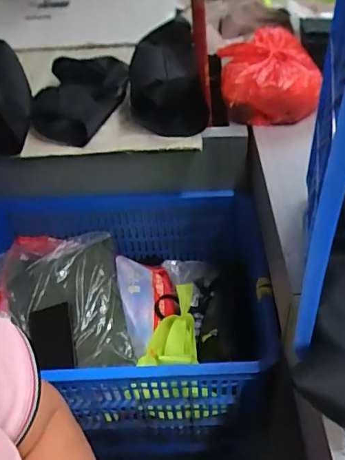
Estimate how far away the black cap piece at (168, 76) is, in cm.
85.9
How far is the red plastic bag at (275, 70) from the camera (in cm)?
92.6
